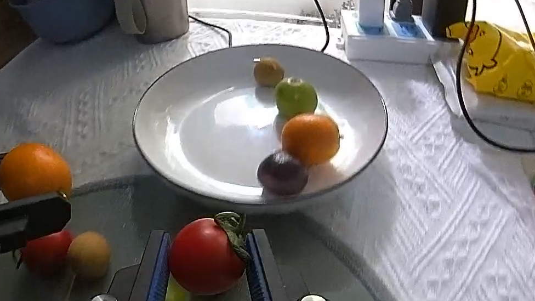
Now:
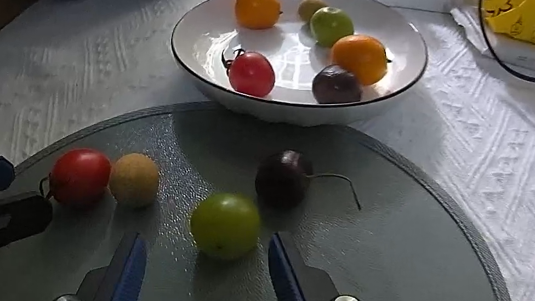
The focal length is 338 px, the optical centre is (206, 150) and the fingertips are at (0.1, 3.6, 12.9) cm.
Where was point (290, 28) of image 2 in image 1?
[257, 95]
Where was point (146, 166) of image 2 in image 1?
[98, 245]
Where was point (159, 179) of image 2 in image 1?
[110, 255]
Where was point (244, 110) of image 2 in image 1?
[189, 196]
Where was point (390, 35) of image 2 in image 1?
[353, 106]
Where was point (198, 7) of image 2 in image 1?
[169, 72]
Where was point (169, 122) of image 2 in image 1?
[128, 195]
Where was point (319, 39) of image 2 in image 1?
[280, 112]
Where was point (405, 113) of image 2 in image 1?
[358, 192]
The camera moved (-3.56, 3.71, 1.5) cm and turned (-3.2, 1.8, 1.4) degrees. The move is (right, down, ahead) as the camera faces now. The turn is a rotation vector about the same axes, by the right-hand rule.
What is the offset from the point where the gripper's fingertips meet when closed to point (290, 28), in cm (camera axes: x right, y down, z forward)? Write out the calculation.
Same point in image 1: (257, 95)
Lens distortion: too large to triangulate
Depth by eye ≈ 25.9 cm
Right of the camera ≈ 6.9 cm
Down from the camera ≈ -10.0 cm
From the fingertips = (right, down, depth) - fingertips = (6.9, -10.0, 25.9) - (0.1, 3.6, 12.9) = (6.8, -13.6, 13.0) cm
Is that point where the fingertips would close? no
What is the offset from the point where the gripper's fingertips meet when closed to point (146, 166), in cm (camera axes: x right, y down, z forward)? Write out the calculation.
Same point in image 1: (98, 245)
Lens distortion: too large to triangulate
Depth by eye ≈ 16.1 cm
Right of the camera = (x - centre x) * depth / focal length = (146 - 206) * 16.1 / 338 = -2.9 cm
Down from the camera = (y - centre y) * depth / focal length = (166 - 150) * 16.1 / 338 = 0.8 cm
From the fingertips = (right, down, depth) - fingertips = (-2.9, 0.8, 16.1) - (0.1, 3.6, 12.9) = (-3.0, -2.8, 3.2) cm
Is that point where the fingertips would close? no
